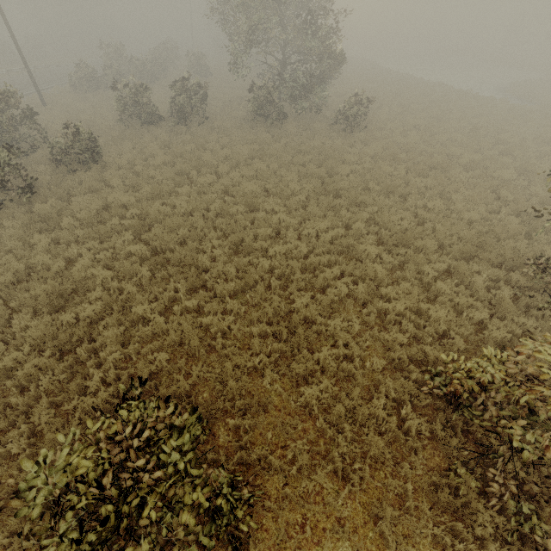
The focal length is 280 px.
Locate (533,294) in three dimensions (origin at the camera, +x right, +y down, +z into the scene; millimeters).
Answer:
(7246, 520, 7742)

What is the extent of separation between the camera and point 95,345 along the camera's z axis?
6.62 m

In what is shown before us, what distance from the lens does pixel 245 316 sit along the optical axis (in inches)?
300

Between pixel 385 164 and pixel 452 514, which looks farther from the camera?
pixel 385 164

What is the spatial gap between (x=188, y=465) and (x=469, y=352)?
22.7ft

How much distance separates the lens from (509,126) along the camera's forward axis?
19172 millimetres

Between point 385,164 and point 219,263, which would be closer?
point 219,263

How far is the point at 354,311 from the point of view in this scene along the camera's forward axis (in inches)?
307

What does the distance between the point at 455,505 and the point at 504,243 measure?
8165 mm

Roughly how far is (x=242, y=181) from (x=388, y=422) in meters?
11.1

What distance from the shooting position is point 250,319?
24.0 feet

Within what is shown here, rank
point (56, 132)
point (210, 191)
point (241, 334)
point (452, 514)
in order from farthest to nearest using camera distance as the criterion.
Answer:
point (56, 132), point (210, 191), point (241, 334), point (452, 514)

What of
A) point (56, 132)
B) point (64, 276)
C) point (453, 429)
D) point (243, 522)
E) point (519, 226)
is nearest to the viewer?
point (243, 522)

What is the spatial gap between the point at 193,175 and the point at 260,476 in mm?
12646

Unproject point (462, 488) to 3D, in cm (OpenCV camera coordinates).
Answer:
(305, 347, 448)

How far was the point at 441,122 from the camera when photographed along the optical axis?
19812 millimetres

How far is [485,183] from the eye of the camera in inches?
492

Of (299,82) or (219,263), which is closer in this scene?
(219,263)

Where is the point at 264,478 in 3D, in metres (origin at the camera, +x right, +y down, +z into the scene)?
(-0.19, 3.66, 4.98)

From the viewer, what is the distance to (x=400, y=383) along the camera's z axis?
6031 mm

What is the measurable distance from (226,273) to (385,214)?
20.5ft
